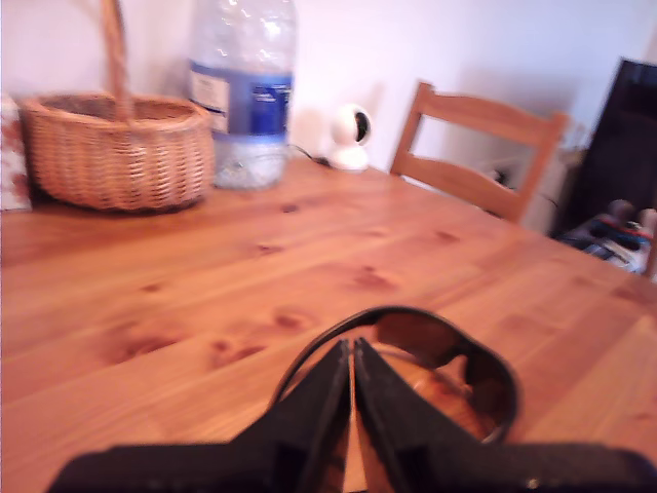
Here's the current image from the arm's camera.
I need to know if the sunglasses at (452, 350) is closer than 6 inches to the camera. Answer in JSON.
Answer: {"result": false}
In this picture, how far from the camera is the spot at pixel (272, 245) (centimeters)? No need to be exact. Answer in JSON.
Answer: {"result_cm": 56}
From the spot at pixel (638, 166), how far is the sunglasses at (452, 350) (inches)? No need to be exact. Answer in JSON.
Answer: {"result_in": 65}
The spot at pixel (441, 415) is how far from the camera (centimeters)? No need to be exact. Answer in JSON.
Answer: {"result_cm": 9}
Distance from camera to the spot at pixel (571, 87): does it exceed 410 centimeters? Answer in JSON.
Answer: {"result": false}
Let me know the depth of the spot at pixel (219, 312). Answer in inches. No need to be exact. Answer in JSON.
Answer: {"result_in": 16}
